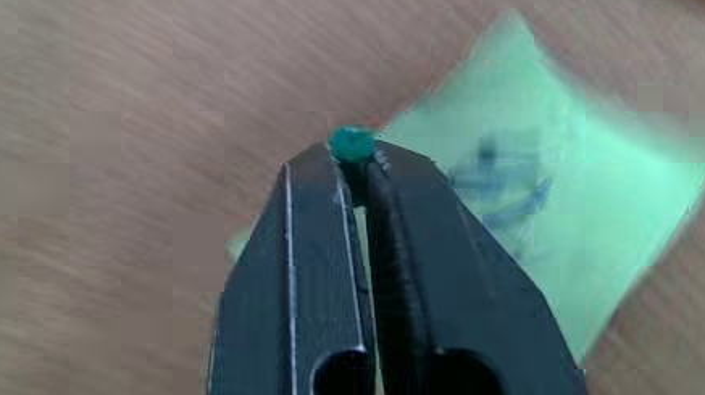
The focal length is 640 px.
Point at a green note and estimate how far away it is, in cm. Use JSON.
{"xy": [586, 186], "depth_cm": 12.0}
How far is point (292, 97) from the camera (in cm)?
15.0
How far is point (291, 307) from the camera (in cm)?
6.4
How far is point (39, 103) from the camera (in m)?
0.158
